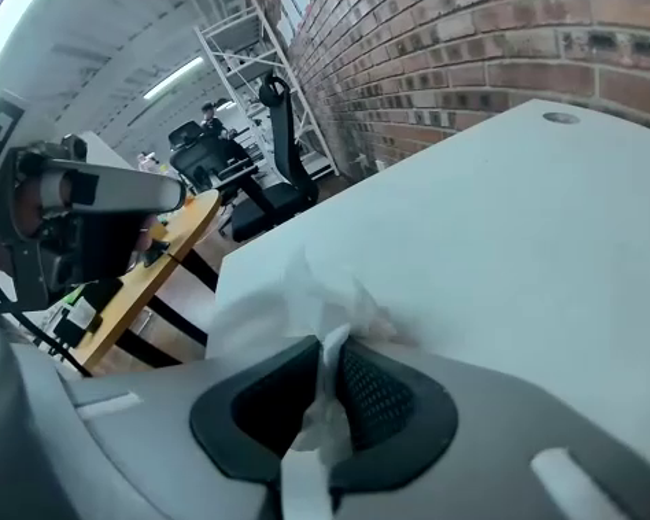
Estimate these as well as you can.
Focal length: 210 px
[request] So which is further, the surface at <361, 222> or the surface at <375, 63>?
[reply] the surface at <375, 63>
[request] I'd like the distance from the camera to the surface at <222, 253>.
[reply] 205.4 cm
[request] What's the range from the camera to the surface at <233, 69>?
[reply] 135.8 cm
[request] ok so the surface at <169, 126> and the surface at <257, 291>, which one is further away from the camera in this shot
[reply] the surface at <169, 126>
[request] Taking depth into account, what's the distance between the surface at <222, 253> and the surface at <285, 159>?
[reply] 140.9 cm
